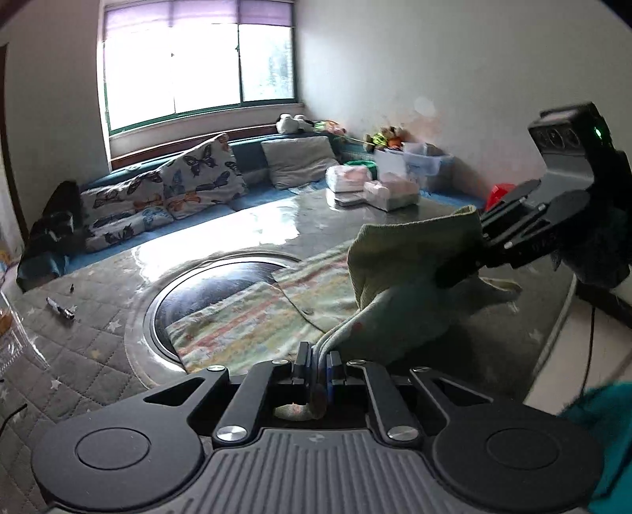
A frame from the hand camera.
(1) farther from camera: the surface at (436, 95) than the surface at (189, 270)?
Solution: Yep.
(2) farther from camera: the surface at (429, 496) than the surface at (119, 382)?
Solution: Nope.
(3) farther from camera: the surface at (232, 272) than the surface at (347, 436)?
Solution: Yep.
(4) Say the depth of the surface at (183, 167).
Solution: 1.699 metres.
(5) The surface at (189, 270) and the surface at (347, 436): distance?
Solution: 0.467 metres.
